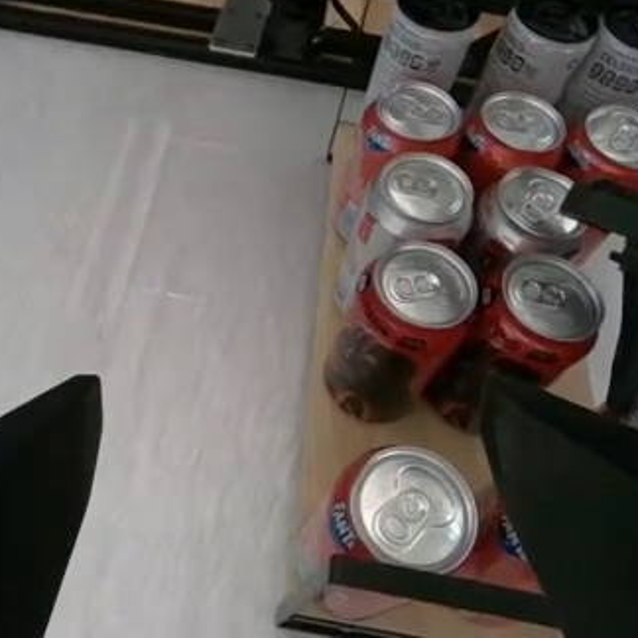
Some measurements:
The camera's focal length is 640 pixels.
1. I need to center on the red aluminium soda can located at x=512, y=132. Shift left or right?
That's right.
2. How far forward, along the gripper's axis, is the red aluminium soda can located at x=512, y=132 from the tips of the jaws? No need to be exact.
32cm from the fingertips.
